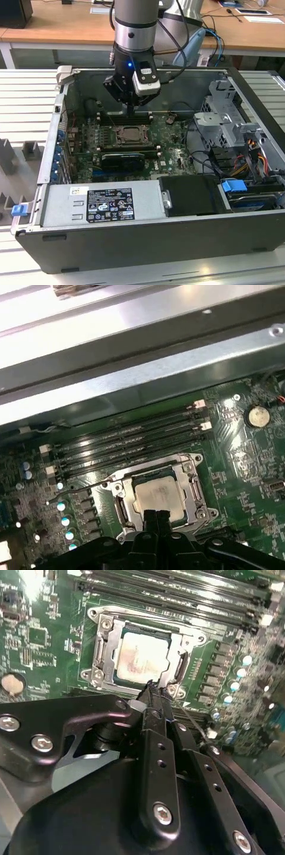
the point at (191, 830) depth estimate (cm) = 6.9
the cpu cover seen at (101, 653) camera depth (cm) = 20.4
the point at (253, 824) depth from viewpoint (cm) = 9.0
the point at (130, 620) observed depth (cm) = 19.3
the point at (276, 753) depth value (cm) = 24.5
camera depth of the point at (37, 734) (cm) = 7.1
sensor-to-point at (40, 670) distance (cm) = 21.7
